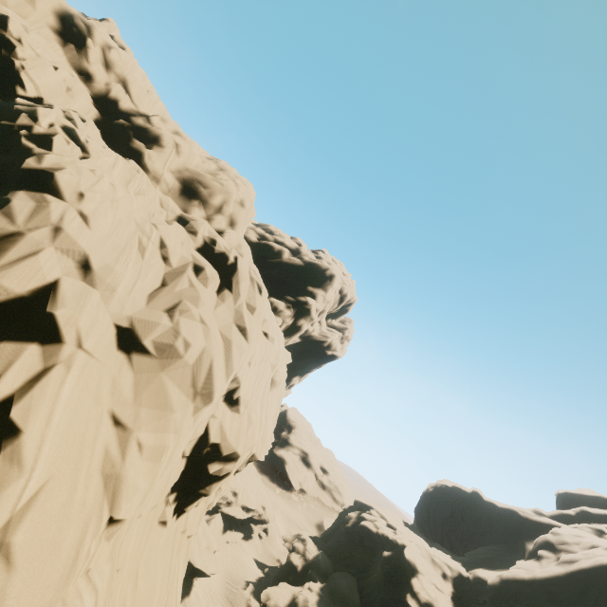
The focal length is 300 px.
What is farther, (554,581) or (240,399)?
(554,581)

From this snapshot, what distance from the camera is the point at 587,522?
4809 centimetres

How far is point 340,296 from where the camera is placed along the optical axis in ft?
155

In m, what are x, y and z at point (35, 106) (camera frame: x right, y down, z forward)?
(-13.59, -9.98, 15.39)

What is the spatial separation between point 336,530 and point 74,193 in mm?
67363

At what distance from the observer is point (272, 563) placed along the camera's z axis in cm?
5697

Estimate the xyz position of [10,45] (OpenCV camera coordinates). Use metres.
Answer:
(-16.13, -14.25, 16.73)

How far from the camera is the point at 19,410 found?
27.4 ft

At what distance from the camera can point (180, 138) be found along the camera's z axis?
25.9 metres

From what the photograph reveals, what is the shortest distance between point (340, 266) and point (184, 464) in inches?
1552

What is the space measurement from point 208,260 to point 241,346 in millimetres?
6379

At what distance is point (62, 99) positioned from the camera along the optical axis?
60.9 feet

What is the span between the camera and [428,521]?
62375 millimetres

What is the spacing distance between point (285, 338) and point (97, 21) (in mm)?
41347

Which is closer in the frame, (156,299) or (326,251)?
(156,299)

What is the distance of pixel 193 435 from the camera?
13898 millimetres

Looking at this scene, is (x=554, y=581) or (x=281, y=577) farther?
(x=281, y=577)

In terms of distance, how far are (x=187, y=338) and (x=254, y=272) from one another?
8.30 metres

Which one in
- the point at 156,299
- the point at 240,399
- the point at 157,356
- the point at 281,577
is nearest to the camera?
the point at 157,356

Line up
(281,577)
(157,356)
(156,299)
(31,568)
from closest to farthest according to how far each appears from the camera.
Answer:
1. (31,568)
2. (157,356)
3. (156,299)
4. (281,577)

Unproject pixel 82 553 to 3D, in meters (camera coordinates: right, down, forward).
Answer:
(-5.66, 6.42, 7.80)

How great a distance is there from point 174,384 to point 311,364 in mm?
40123

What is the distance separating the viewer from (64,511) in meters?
7.86
